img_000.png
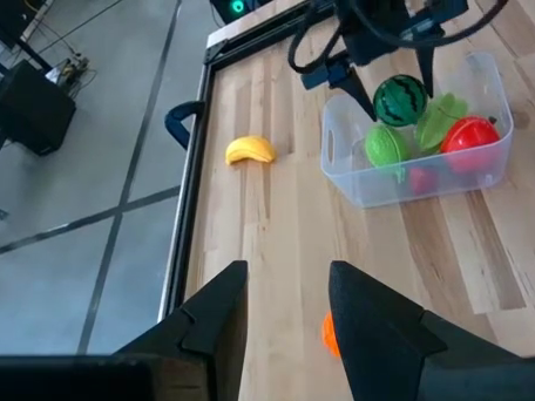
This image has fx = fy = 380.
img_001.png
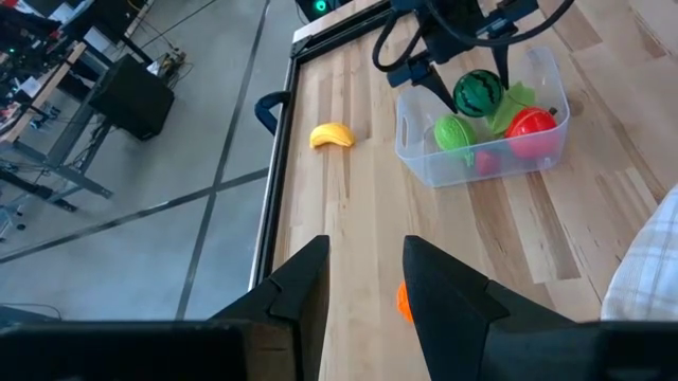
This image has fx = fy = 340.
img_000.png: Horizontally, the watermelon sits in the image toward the right.
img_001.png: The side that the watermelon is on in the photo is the right.
